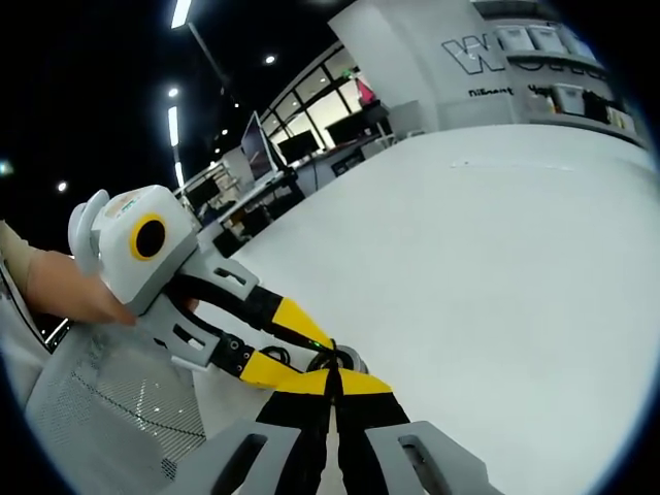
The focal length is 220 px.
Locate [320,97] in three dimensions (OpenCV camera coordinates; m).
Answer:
(-0.210, -2.751, 2.908)

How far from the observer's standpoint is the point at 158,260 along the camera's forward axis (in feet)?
0.325

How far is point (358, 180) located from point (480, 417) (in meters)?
0.596

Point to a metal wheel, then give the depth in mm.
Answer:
(350, 357), 134 mm

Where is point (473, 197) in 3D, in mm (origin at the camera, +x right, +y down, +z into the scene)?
(199, -90, 252)

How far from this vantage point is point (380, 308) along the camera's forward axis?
0.184 m

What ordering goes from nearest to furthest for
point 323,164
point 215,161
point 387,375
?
1. point 387,375
2. point 323,164
3. point 215,161

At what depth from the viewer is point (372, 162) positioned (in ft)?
2.400

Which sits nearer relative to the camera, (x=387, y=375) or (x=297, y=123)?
(x=387, y=375)

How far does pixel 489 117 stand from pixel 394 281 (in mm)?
1096

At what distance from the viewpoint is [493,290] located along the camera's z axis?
137 mm

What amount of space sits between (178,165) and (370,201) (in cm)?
449.4

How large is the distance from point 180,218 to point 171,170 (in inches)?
188.46

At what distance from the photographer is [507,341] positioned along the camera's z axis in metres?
0.101

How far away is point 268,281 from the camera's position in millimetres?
329

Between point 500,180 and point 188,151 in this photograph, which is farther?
point 188,151

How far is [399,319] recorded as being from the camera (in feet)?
0.539

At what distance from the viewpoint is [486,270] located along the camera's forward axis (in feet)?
0.509
